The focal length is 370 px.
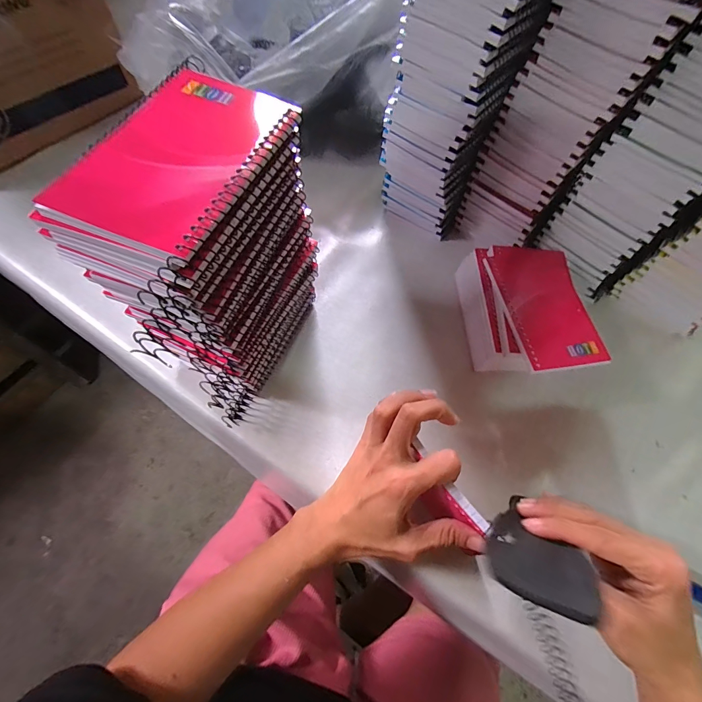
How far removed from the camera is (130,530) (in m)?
1.00

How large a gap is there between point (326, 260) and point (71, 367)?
1145mm

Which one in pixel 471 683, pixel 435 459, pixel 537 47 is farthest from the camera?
pixel 471 683

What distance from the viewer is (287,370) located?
38.2 centimetres

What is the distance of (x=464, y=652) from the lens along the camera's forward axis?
0.43m

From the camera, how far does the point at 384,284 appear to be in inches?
17.31

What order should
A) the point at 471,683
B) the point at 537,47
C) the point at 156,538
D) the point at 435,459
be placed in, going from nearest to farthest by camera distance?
1. the point at 435,459
2. the point at 537,47
3. the point at 471,683
4. the point at 156,538

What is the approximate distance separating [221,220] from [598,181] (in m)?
0.36

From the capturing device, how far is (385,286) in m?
0.44

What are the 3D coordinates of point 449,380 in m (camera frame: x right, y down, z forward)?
(0.103, 0.031, 0.389)

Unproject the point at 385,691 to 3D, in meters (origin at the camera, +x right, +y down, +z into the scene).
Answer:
(0.036, 0.358, 0.390)

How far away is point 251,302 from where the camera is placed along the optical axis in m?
0.26

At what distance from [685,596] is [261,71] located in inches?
22.22

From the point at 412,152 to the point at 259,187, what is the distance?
0.25m

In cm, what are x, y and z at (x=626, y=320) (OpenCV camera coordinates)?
(32.3, -3.5, 43.5)

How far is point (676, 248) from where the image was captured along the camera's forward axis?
0.36 m

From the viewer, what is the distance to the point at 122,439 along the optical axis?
1090 millimetres

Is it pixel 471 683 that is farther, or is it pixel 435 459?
pixel 471 683

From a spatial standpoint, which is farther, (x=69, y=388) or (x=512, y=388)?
(x=69, y=388)

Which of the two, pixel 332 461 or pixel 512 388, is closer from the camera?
pixel 332 461

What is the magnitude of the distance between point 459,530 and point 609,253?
325 millimetres

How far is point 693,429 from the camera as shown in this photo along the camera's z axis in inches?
14.91

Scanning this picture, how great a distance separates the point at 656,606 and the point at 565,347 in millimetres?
199
